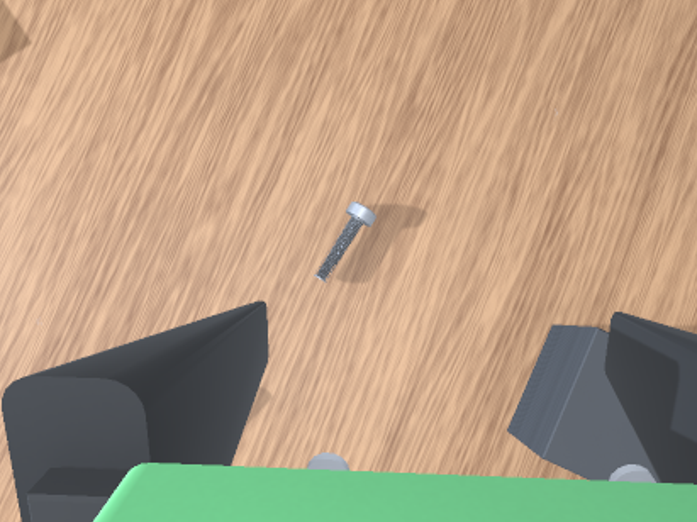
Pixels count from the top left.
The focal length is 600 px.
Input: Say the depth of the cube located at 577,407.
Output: The depth is 25.0 cm.
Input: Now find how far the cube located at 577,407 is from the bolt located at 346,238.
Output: It comes to 13.5 cm.
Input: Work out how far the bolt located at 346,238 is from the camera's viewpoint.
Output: It's 30.8 cm away.
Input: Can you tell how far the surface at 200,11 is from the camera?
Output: About 33.1 cm.
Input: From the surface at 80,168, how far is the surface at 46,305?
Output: It comes to 7.4 cm.
